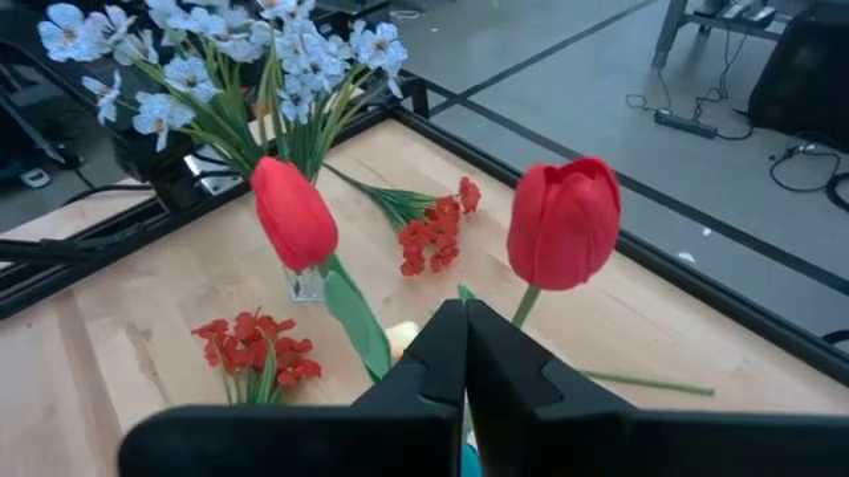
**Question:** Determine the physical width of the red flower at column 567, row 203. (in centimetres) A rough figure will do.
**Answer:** 3 centimetres or so.

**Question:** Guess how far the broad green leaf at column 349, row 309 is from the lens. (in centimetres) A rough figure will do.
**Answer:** That's 18 centimetres.

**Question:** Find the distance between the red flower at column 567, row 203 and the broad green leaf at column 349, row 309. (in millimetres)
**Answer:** I get 100 millimetres.

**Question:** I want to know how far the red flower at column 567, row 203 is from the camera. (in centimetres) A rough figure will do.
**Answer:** Close to 12 centimetres.

